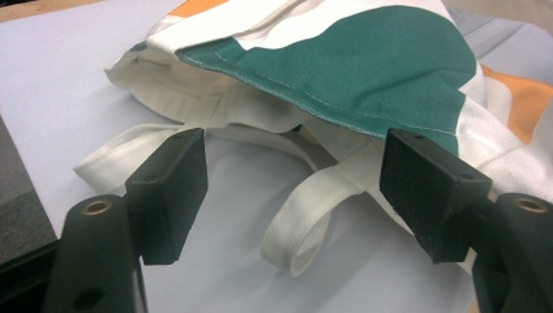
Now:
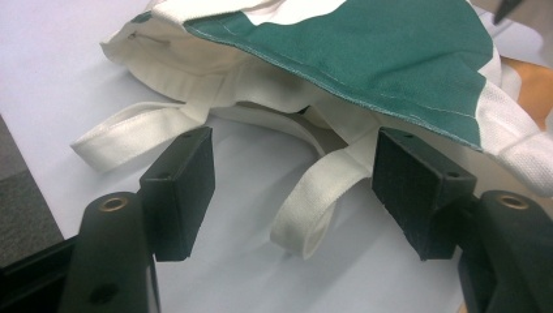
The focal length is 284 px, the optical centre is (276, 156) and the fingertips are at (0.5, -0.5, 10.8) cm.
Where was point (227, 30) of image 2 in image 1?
[218, 56]
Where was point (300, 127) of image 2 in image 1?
[294, 145]
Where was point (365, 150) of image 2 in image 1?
[355, 167]
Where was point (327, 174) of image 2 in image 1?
[314, 192]
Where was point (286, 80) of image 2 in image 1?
[274, 102]
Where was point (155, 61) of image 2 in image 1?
[157, 84]
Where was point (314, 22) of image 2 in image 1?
[302, 46]
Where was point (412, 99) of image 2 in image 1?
[394, 118]
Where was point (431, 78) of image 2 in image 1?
[411, 97]
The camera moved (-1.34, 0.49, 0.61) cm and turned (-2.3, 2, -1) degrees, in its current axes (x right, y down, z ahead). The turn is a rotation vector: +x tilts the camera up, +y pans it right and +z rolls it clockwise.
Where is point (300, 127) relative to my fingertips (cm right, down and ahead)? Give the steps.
Match in image 1: (294, 145)
Lens distortion: small
Without the rotation = (294, 145) rotated by (2.3, -2, 1) degrees = (284, 134)
Shift in x = 284 - 300 = -16 px
Pixels from centre = 284 - 276 = 8 px
Depth = (focal length × move right - pixels from centre × move ahead) / shift = (284 × (-1.34) - 8 × 0.61) / (-16) = (-380.56 - 4.88) / (-16) = -385.44 / (-16) = 24.1 cm
Right of the camera = (x - centre x) × depth / focal length = (300 - 276) × 24.1 / 284 = 2.0 cm
Down from the camera = (y - centre y) × depth / focal length = (127 - 156) × 24.1 / 284 = -2.5 cm
From the fingertips = (right, down, depth) - fingertips = (2.0, -2.5, 24.1) - (0.5, -0.5, 10.8) = (1.5, -2.0, 13.3) cm
Between the fingers? no
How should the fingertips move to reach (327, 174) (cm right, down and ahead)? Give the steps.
Match in image 1: (314, 192)
Lens distortion: small
Without the rotation = (314, 192) rotated by (2.3, -2, 1) degrees = (303, 181)
Shift in x = 303 - 327 = -24 px
Pixels from centre = 303 - 276 = 27 px
Depth = (focal length × move right - pixels from centre × move ahead) / shift = (284 × (-1.34) - 27 × 0.61) / (-24) = (-380.56 - 16.47) / (-24) = -397.03 / (-24) = 16.5 cm
Right of the camera = (x - centre x) × depth / focal length = (327 - 276) × 16.5 / 284 = 3.0 cm
Down from the camera = (y - centre y) × depth / focal length = (174 - 156) × 16.5 / 284 = 1.0 cm
From the fingertips = (right, down, depth) - fingertips = (3.0, 1.0, 16.5) - (0.5, -0.5, 10.8) = (2.5, 1.5, 5.7) cm
Between the fingers? no
